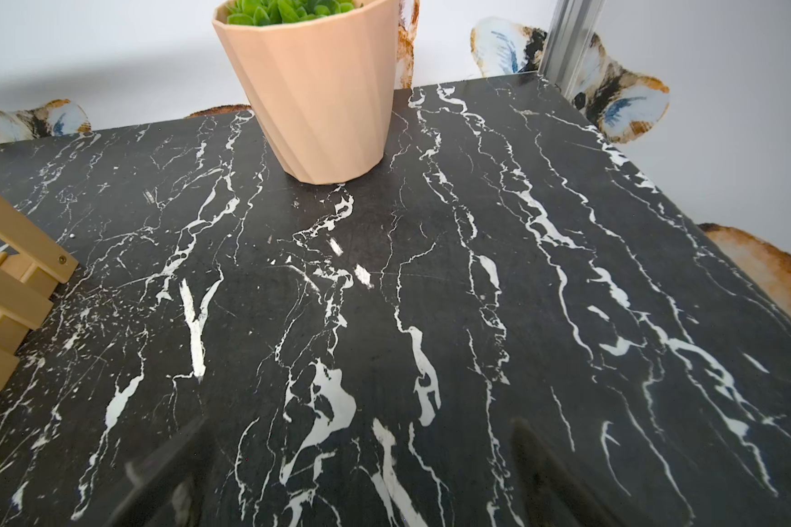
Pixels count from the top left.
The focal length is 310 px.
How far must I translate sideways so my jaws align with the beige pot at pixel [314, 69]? Left 3.4 centimetres
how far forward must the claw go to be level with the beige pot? About 16.4 centimetres
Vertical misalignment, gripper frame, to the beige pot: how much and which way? Up 10.1 centimetres
